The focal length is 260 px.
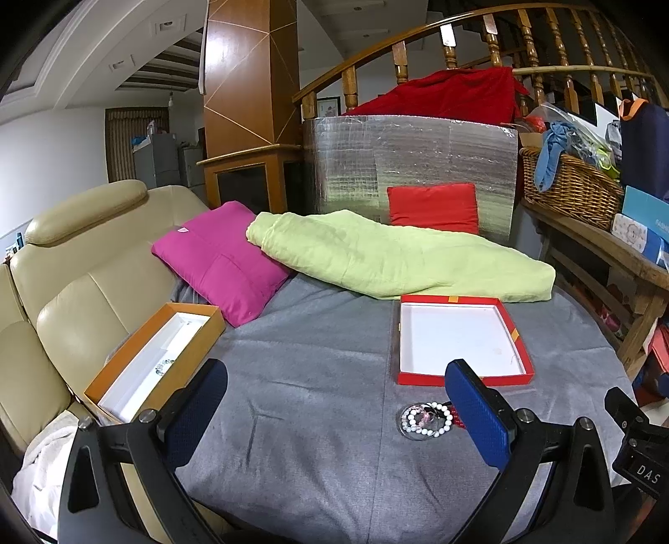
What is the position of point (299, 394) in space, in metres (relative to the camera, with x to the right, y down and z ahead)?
(-0.060, 0.184, 0.413)

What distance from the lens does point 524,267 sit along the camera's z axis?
0.596 meters

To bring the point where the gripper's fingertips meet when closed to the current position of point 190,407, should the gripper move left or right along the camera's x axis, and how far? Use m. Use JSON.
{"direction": "left", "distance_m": 0.051}

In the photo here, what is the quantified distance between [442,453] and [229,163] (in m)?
1.245

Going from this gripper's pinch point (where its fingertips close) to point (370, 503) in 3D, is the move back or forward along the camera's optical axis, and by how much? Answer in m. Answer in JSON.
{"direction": "forward", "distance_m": 0.115}

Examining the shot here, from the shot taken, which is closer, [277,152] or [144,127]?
[277,152]

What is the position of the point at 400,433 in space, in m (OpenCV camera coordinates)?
(0.100, 0.220, 0.334)

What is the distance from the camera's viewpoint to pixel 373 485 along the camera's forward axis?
0.269m

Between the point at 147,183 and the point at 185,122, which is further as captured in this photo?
the point at 185,122

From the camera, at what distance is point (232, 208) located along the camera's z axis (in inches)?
31.95

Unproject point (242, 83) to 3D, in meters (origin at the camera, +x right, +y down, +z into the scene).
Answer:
(-0.405, -0.904, 0.816)

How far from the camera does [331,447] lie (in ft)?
1.059

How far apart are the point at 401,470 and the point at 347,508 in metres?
0.093

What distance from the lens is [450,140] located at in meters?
0.932

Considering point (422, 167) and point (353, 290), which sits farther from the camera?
point (422, 167)

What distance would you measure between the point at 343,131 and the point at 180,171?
4.062 m

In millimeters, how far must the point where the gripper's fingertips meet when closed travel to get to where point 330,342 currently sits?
410

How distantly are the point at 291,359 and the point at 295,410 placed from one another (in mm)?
127

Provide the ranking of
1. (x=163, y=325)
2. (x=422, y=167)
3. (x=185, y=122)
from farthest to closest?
(x=185, y=122) > (x=422, y=167) > (x=163, y=325)

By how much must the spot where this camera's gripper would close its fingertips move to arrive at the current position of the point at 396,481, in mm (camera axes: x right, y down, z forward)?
(85, 229, 138)

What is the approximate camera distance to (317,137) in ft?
3.505

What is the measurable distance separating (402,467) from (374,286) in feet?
1.472

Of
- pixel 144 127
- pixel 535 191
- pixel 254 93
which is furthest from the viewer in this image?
pixel 144 127

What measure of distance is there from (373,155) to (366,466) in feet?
3.801

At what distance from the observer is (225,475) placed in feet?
0.915

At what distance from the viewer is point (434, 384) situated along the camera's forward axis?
0.400 meters

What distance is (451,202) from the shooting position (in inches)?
39.67
